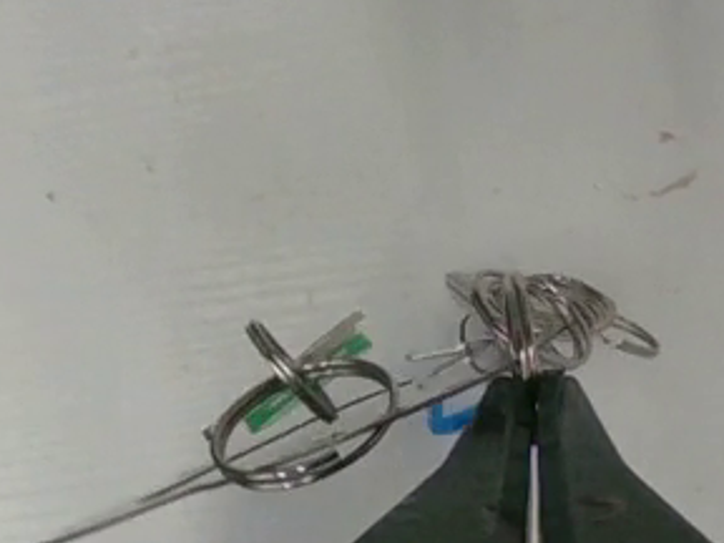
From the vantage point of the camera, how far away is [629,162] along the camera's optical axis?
0.346m

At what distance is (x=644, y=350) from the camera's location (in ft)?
1.110

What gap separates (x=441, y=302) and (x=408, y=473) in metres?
0.053

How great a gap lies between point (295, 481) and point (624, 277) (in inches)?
4.73

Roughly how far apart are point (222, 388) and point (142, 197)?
6.2 cm

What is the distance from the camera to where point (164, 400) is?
0.331m

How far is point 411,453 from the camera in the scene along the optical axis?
332 millimetres

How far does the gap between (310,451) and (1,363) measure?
91mm

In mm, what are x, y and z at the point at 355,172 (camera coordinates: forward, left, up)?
(342, 1, 31)

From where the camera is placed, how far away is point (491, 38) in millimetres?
350

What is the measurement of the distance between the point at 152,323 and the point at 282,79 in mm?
84

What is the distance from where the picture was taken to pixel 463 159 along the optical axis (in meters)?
0.344

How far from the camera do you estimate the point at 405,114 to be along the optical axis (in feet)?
1.133

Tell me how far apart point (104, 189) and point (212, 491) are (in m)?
0.095

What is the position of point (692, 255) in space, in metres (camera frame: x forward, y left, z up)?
(0.344, -0.108, 0.005)

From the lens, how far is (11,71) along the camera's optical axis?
0.342 meters

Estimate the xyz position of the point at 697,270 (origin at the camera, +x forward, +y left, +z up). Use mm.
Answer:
(343, -110, 0)

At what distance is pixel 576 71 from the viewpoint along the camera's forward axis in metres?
0.350
